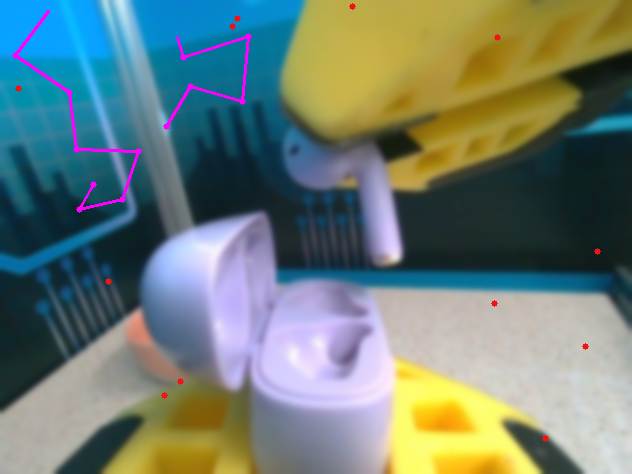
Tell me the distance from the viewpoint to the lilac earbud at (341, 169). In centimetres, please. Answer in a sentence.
That's 7.0 cm.
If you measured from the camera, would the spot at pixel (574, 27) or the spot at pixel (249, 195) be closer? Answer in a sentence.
The spot at pixel (574, 27) is nearer the lens.
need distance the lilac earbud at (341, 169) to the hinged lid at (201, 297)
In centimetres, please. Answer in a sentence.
My estimate is 3.4 cm.
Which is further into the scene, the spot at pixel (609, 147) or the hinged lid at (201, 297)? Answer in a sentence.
The spot at pixel (609, 147) is the farther one.
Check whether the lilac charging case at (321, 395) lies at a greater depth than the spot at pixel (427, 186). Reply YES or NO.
NO.
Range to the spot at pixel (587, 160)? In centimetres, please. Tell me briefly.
Approximately 51.4 cm.
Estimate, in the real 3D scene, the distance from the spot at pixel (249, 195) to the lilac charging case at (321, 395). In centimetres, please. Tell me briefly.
Just about 67.3 cm.
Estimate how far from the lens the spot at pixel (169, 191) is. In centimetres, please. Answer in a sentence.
It's about 71.9 cm away.
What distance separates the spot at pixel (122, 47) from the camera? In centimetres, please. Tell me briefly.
Around 62.8 cm.
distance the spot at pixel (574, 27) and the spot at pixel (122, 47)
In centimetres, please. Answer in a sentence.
They're about 72.8 cm apart.
